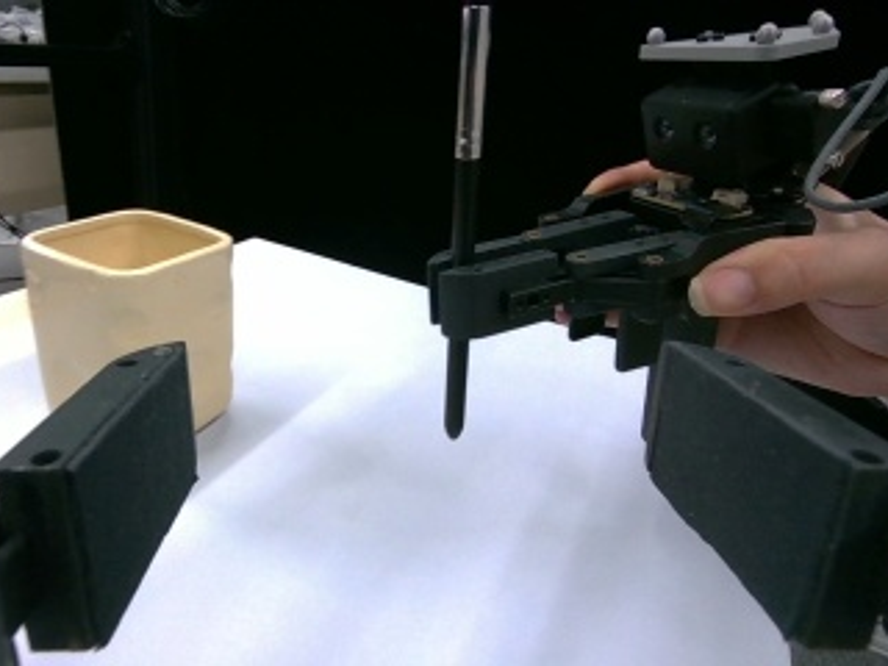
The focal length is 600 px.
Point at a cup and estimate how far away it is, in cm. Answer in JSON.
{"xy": [131, 309], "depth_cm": 27.5}
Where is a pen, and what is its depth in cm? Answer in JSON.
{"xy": [467, 251], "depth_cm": 19.5}
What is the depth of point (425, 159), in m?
1.038
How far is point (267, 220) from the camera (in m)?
1.290
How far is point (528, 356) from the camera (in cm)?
47.6
